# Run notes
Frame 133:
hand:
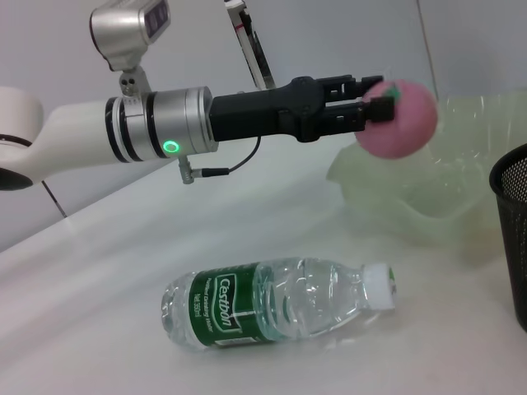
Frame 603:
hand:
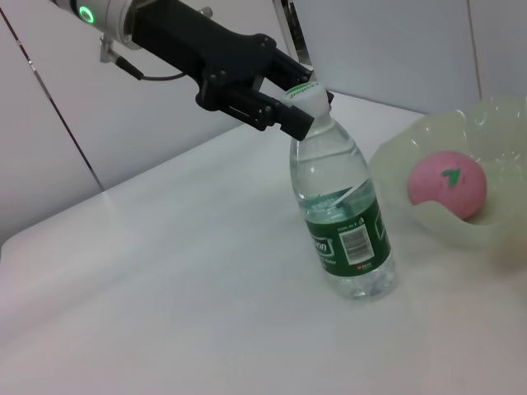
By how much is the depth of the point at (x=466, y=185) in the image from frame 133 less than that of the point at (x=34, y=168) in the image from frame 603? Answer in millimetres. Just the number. 310
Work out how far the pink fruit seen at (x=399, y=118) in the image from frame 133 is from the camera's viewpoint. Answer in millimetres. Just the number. 386
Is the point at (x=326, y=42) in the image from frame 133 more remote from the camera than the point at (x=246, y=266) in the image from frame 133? yes
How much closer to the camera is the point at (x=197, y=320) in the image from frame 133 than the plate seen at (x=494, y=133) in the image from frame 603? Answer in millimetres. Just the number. 150
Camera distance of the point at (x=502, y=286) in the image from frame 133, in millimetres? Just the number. 363
